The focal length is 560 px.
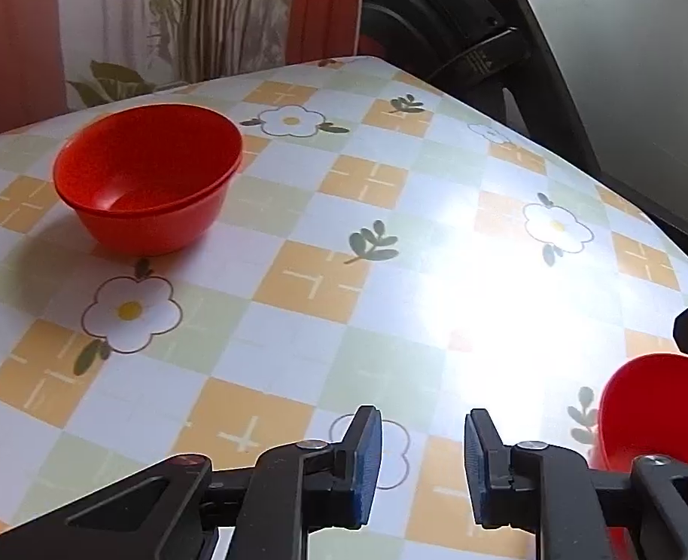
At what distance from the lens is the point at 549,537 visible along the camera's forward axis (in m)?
0.067

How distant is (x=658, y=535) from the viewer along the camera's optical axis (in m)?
0.067

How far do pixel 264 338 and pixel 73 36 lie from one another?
1.475 ft

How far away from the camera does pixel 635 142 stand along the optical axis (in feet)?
2.884

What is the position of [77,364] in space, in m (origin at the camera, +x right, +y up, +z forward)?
(-0.141, -0.043, 0.271)

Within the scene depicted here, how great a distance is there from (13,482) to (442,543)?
199 mm

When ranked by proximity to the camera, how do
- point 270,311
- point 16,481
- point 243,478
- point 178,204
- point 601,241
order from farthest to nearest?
point 601,241
point 270,311
point 178,204
point 16,481
point 243,478

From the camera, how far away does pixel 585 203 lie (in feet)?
1.436

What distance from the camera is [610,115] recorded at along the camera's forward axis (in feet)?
2.928

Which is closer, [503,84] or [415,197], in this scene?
[415,197]

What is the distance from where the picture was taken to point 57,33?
0.508 m

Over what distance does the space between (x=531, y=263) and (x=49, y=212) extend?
33.5 centimetres

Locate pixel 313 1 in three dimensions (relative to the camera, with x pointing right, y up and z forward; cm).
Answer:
(-4.8, 35.6, 66.2)

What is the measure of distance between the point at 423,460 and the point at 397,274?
0.125 meters

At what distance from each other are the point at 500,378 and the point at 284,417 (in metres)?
0.118

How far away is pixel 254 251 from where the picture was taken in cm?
34.5

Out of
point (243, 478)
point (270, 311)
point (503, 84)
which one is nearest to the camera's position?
point (243, 478)

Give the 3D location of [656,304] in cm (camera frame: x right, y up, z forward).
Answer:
(21.9, -1.7, 35.4)

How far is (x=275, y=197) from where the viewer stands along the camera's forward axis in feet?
1.268

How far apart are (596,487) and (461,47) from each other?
2.413 ft

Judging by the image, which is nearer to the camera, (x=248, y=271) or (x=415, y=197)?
(x=248, y=271)

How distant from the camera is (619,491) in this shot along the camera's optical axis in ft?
0.278

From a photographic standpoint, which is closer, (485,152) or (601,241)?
(601,241)
